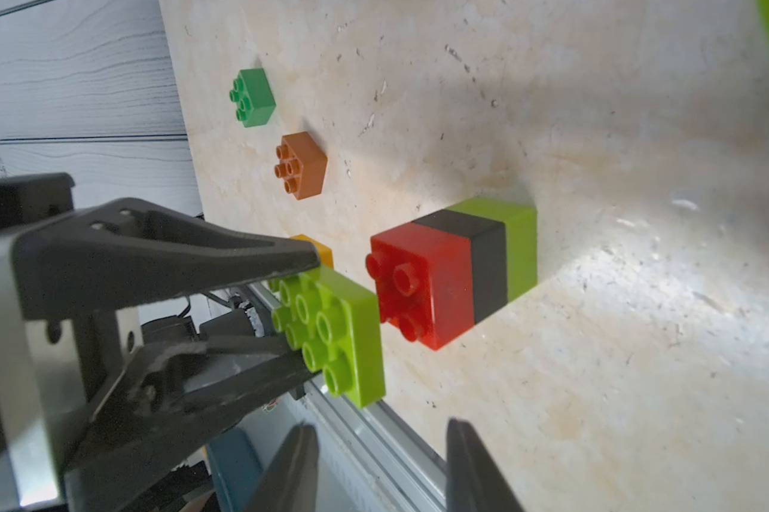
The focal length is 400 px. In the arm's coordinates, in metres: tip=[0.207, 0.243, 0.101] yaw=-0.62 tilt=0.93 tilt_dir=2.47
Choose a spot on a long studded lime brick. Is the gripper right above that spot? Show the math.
Long studded lime brick: at (345, 337)
Where the gripper would land: (588, 287)
Gap right in the picture ≈ -0.026 m
Gap up in the picture ≈ 0.006 m, after correcting for the viewing angle (in raw pixels, the point is below the landing spot)
Picture right, in the arm's axes = (cos(yaw), sin(yaw)) = (cos(-0.62), sin(-0.62)) = (0.814, -0.581)
Picture up, in the arm's axes = (-sin(yaw), cos(yaw)) = (0.581, 0.814)
Move = gap right · picture right + gap up · picture up = -0.026 · (0.814, -0.581) + 0.006 · (0.581, 0.814) = (-0.018, 0.020) m
New position = tip + move = (0.207, 0.243) + (-0.018, 0.020) = (0.189, 0.263) m
Length of the move = √((-0.018)² + 0.020²) = 0.027 m
Lined up (within 0.02 m)? 0.027 ≥ 0.02, so no
